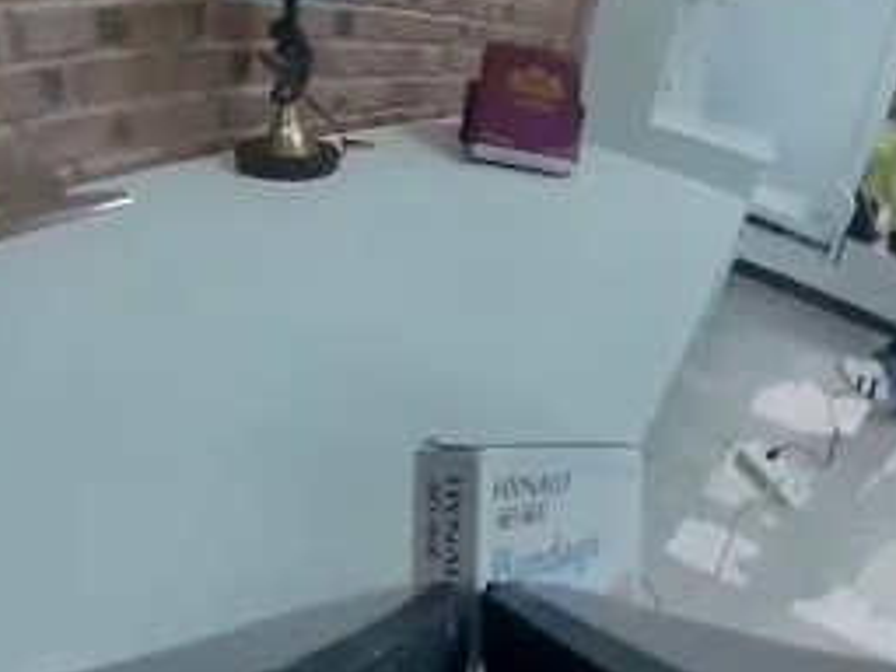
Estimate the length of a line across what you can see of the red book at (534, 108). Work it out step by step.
Real span ~ 18.0 cm
Edge pixels: (465, 97), (583, 116)
Span in pixels = sqrt((583 - 465)**2 + (116 - 97)**2) = 120 px
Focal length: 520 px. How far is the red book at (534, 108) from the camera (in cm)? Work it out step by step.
Depth = focal length * real span / span in pixels = 520 * 18.0 / 120 = 78.0 cm
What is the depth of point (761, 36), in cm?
206.4
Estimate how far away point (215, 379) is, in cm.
30.0
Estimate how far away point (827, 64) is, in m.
1.985
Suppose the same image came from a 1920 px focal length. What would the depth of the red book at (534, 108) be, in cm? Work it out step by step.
Depth = focal length * real span / span in pixels = 1920 * 18.0 / 120 = 288.0 cm
